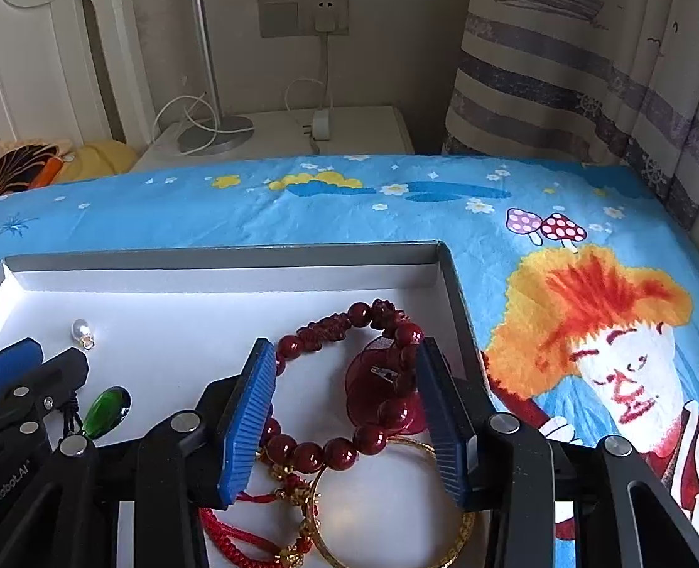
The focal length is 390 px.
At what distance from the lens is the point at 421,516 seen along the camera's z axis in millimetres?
128

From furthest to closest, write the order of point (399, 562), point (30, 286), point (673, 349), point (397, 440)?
point (30, 286)
point (673, 349)
point (397, 440)
point (399, 562)

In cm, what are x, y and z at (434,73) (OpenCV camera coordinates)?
(17.8, -43.4, 70.6)

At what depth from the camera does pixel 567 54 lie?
14.56 inches

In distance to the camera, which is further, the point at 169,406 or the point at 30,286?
the point at 30,286

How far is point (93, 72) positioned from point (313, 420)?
2.919 ft

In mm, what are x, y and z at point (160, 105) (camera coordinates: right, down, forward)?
(-427, -393, 729)

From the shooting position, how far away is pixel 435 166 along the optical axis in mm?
298

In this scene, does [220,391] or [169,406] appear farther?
[169,406]

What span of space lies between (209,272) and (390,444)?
0.414ft

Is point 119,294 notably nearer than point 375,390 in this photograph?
No

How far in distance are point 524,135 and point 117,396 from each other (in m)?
0.516

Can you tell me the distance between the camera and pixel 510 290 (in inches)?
8.20

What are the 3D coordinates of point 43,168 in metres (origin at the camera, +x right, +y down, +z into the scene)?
(-0.641, -0.227, 0.596)

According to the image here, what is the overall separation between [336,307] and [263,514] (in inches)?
4.27

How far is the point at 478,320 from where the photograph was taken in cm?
19.6

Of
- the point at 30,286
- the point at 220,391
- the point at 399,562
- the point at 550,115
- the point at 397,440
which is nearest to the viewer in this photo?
the point at 220,391

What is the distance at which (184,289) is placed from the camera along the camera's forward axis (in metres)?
0.204

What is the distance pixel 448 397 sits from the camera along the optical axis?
3.44 inches

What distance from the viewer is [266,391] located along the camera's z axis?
0.104 m

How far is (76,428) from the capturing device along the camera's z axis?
0.474 feet

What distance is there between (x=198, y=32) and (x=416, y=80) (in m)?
0.447

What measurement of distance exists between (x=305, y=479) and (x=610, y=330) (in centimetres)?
18.0
